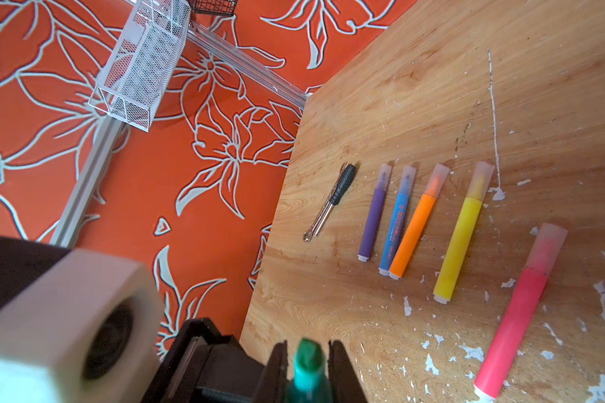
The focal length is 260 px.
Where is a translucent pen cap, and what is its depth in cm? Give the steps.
Position in the image: (484, 169)
Edges: (474, 198), (487, 162)
Span in the image = √((487 − 474)² + (198 − 162)²) = 38 px
Real span ≈ 3.6 cm
Depth = focal length × real span ÷ span in the image = 260 × 3.6 ÷ 38 = 24.6 cm
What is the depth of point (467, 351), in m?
0.225
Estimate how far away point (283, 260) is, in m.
0.595
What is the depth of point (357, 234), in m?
0.399
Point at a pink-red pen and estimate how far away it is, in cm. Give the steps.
Position in the image: (551, 237)
Edges: (484, 394), (556, 225)
Span in the image = √((556 − 484)² + (394 − 225)²) = 184 px
Real span ≈ 13.0 cm
Depth = focal length × real span ÷ span in the image = 260 × 13.0 ÷ 184 = 18.4 cm
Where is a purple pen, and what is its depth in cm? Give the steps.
Position in the image: (377, 201)
Edges: (363, 261), (387, 164)
Span in the image = √((387 − 363)² + (261 − 164)²) = 100 px
Real span ≈ 13.5 cm
Depth = focal length × real span ÷ span in the image = 260 × 13.5 ÷ 100 = 35.1 cm
